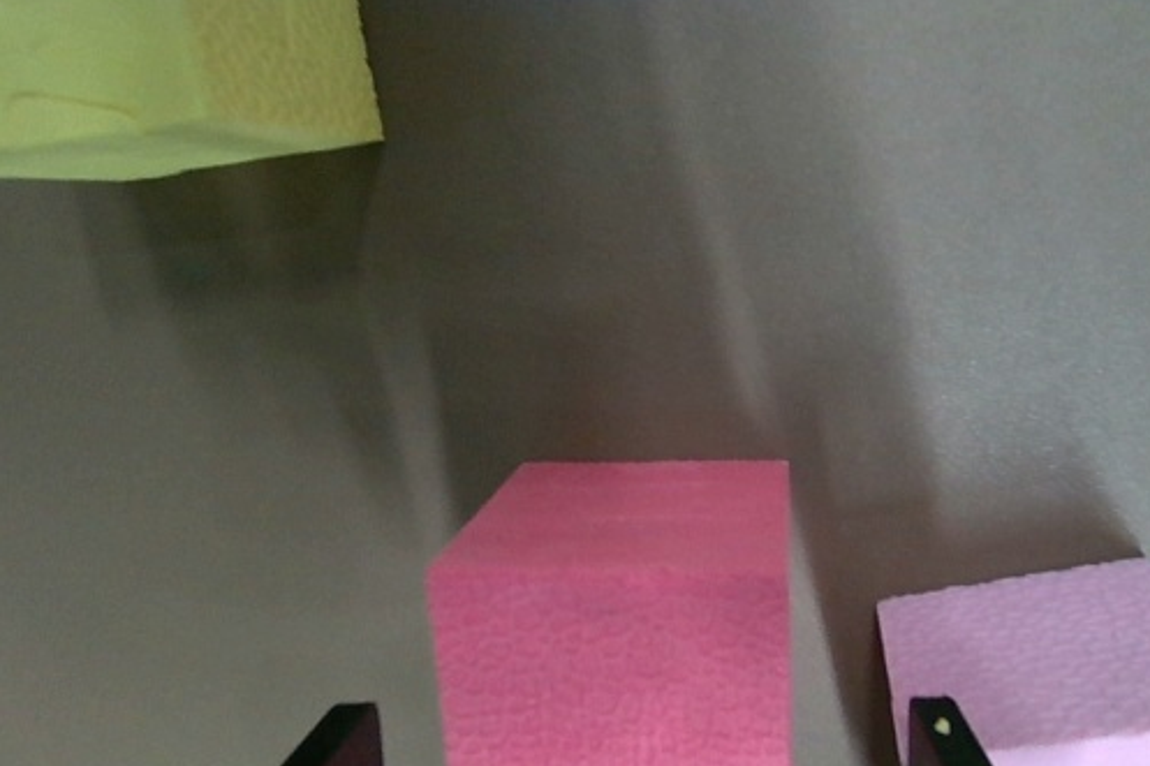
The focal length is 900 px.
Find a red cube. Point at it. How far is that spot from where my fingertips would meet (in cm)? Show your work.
Where the fingertips would meet: at (647, 711), depth ≈ 16.4 cm
Red cube: at (614, 669), depth ≈ 13.5 cm
Ahead = object depth − fingertip depth = 13.5 − 16.4 = -2.9 cm
Right of the fingertips ≈ -0.3 cm
Down from the fingertips ≈ -1.7 cm
Total distance = √(ahead² + right² + down²) = √((-2.9)² + (-0.3)² + (-1.7)²) = 3.4 cm
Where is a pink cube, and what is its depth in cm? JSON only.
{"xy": [1086, 695], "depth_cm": 15.1}
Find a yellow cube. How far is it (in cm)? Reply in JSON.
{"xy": [158, 1], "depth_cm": 13.2}
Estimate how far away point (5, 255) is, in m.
0.203
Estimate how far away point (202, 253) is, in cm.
19.8
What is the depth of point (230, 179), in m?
0.194
